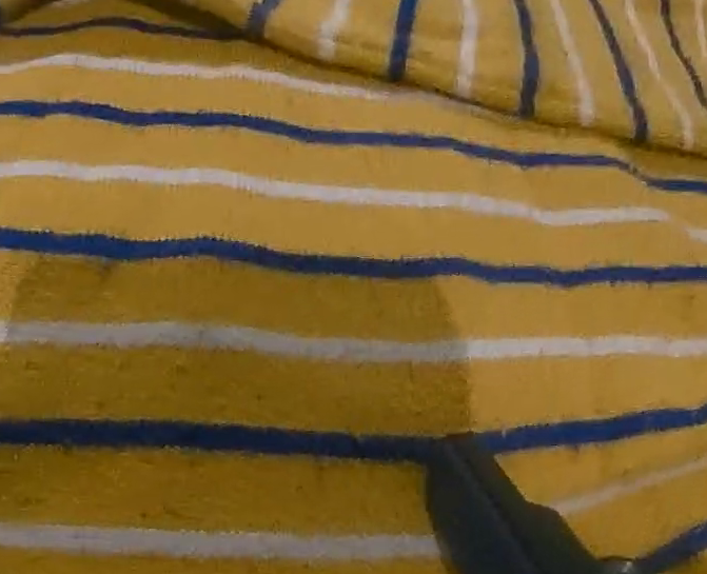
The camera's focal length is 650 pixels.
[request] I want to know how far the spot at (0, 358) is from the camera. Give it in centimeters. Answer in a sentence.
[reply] Measured from the camera, the spot at (0, 358) is 10.5 cm away.
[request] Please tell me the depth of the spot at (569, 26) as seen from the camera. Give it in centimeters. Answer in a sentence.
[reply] The estimated depth of the spot at (569, 26) from the camera is 23.4 cm.
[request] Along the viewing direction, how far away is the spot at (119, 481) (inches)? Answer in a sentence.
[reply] The spot at (119, 481) lies at roughly 3.9 in from the camera.
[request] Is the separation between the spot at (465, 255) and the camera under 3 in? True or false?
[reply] false
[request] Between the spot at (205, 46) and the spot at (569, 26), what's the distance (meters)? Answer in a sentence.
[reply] Taking depth into account, the spot at (205, 46) and the spot at (569, 26) are 0.146 m apart.
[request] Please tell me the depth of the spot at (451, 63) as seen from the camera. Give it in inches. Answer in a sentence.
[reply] The spot at (451, 63) appears at a camera distance of 7.6 in.
